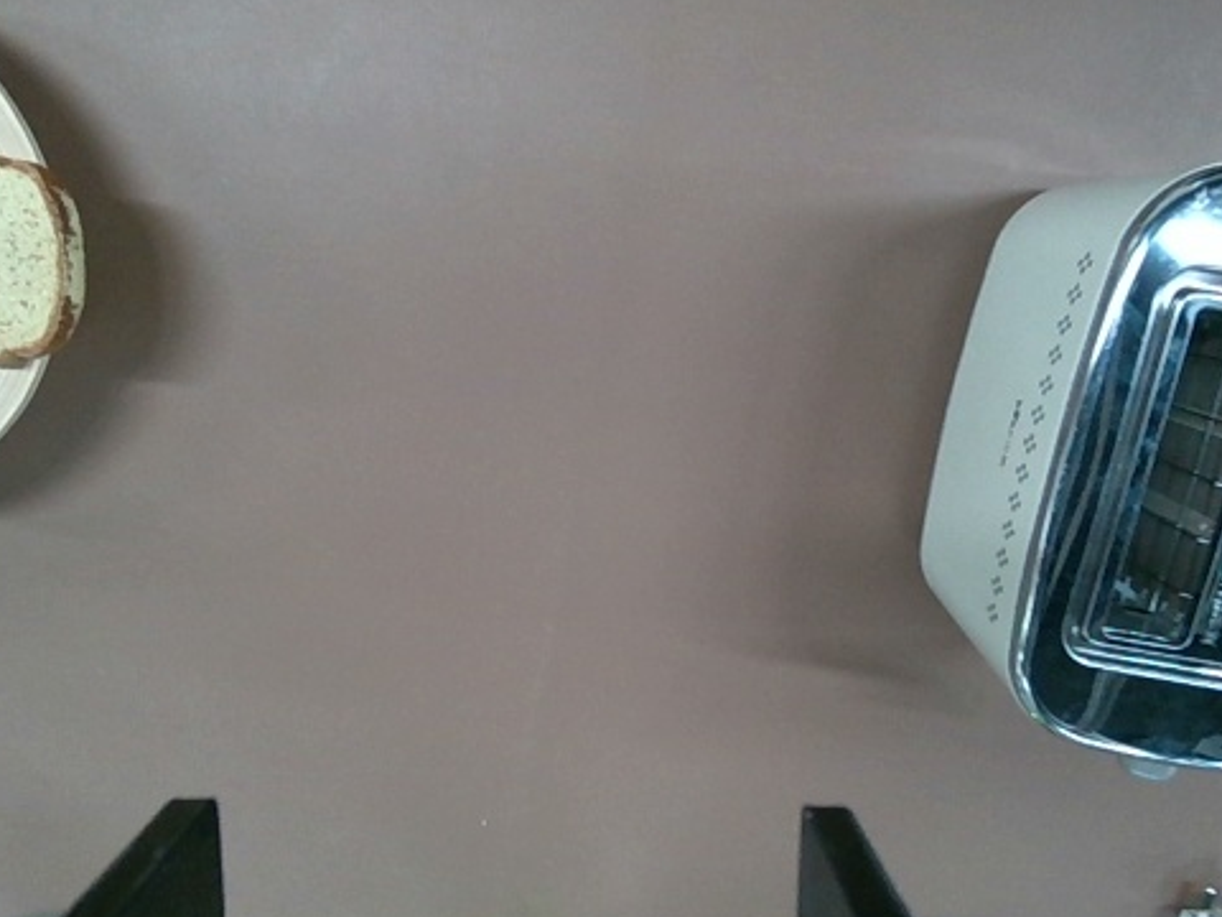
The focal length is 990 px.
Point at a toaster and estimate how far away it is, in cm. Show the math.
Location: (1034, 467)
Edge pixels: (1155, 182), (1155, 765)
Span in the image = 765 − 182 = 583 px
True span ≈ 24.8 cm
Distance from the camera = focal length × true span / span in the image = 990 × 24.8 / 583 = 42.1 cm
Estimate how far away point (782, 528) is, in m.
0.596
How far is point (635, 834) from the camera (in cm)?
64.7
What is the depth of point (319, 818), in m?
0.662
